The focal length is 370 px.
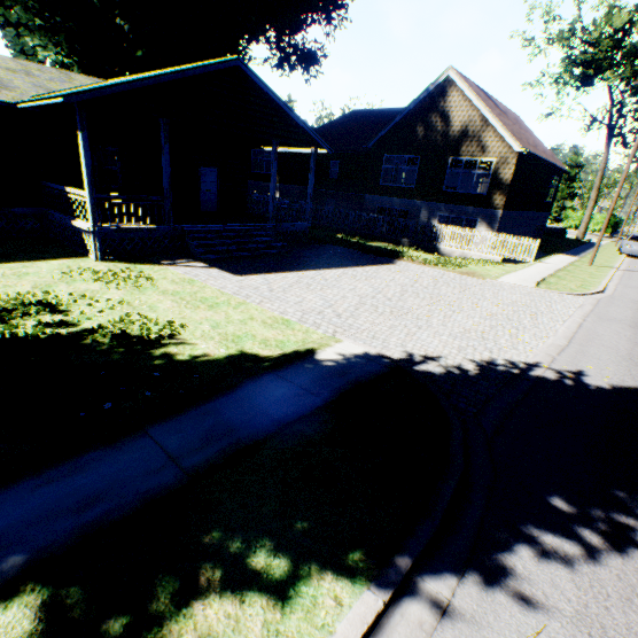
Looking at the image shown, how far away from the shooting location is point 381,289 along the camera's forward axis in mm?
12158

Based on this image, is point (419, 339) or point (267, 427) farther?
point (419, 339)

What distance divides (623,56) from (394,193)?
25.8m

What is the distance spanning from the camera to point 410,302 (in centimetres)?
1112

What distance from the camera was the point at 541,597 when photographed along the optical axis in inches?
122

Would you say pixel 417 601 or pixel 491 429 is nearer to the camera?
pixel 417 601

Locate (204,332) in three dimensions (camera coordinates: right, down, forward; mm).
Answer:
(-2367, 283, 7537)

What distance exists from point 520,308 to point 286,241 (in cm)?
1082

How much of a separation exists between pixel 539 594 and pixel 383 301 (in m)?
8.34

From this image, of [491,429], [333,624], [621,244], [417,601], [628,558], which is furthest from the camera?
[621,244]

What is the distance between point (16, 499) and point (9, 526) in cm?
30

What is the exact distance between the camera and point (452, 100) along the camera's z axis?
24004mm

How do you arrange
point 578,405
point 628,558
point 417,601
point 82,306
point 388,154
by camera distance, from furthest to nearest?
1. point 388,154
2. point 82,306
3. point 578,405
4. point 628,558
5. point 417,601

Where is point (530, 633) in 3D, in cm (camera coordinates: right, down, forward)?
(165, 246, 281)

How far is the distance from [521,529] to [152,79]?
1375cm

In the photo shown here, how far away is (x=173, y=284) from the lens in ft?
34.3

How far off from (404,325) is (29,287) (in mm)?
9308

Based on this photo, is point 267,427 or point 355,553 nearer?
point 355,553

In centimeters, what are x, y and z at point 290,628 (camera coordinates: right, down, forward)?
(-20, 223, 255)

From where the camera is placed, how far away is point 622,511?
409 centimetres

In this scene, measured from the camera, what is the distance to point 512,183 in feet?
76.4

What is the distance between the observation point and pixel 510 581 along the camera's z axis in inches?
126

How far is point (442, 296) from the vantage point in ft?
39.8
